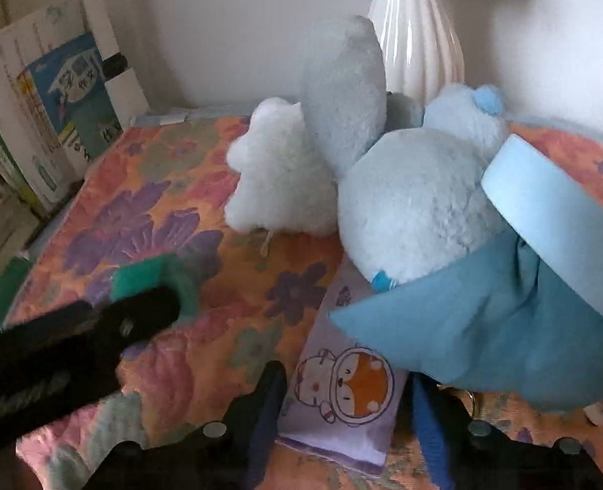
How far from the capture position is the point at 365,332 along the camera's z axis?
89 millimetres

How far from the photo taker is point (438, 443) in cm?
6.5

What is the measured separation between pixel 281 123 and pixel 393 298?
0.13 metres

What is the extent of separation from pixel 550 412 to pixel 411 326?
0.276 feet

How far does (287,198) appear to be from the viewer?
0.539 feet

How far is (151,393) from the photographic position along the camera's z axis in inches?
5.11

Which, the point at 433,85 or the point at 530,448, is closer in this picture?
the point at 530,448

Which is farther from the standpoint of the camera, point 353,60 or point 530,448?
point 353,60

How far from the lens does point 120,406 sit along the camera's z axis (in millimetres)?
127

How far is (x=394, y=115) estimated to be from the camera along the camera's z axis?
10.6 cm

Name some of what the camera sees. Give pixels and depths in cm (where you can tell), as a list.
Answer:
- green sponge (151, 279)
- blue dress (517, 327)
- white fluffy plush (278, 183): 16.5 cm
- lilac cartoon-printed pouch (349, 401): 9.2 cm

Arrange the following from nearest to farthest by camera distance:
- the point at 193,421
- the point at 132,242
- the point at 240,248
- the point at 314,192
the point at 193,421 < the point at 314,192 < the point at 240,248 < the point at 132,242

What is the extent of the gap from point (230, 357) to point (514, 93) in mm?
400

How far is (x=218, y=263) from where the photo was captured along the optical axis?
0.593 ft

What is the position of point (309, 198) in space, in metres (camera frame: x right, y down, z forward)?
(0.004, -0.024, 0.163)

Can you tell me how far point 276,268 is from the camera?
0.17 meters

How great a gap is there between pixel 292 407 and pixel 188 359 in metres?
0.07

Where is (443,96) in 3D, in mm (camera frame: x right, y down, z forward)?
(58, -67, 115)
